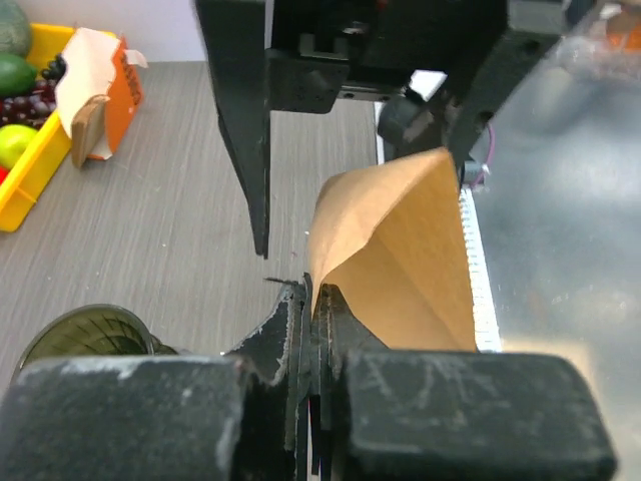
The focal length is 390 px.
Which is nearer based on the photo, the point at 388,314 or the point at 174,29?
the point at 388,314

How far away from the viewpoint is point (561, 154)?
574 mm

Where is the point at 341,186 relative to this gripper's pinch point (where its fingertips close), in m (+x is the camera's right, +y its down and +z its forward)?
(0.011, -0.040, 0.002)

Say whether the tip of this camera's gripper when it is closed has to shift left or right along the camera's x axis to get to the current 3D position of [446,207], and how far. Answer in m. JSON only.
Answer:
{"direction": "right", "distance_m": 0.044}

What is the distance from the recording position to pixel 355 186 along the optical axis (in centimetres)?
14.1

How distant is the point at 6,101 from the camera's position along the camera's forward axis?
23.08 inches

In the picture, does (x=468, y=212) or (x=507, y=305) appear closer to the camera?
(x=507, y=305)

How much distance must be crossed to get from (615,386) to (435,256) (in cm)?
43.2

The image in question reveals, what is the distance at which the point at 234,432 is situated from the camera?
0.103 ft

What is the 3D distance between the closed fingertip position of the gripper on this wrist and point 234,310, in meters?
0.353

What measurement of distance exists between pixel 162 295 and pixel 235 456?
0.503m

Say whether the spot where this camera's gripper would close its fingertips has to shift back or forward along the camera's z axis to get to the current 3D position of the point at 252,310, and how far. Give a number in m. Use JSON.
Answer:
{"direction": "forward", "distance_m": 0.331}

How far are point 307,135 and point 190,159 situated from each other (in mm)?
182

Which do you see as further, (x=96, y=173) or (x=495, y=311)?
(x=96, y=173)

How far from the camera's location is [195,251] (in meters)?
0.521

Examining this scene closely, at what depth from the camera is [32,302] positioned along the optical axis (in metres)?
0.495

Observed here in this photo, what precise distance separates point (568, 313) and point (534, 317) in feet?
0.137

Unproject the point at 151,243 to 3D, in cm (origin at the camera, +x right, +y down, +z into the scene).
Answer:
(-22.9, 0.0, 52.9)

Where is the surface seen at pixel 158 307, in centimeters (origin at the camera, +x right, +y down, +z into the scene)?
(-20.2, 8.0, 48.6)

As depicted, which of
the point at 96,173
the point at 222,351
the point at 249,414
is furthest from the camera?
the point at 96,173

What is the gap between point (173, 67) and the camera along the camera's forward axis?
69.7 cm

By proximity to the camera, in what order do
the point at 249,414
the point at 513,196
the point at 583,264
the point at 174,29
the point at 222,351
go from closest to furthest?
the point at 249,414 → the point at 222,351 → the point at 583,264 → the point at 513,196 → the point at 174,29

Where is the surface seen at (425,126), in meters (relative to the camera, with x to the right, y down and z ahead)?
(0.049, -0.055, 0.186)

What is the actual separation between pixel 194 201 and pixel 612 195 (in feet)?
1.913

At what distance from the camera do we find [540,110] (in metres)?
0.616

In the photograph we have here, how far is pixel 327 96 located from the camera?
189mm
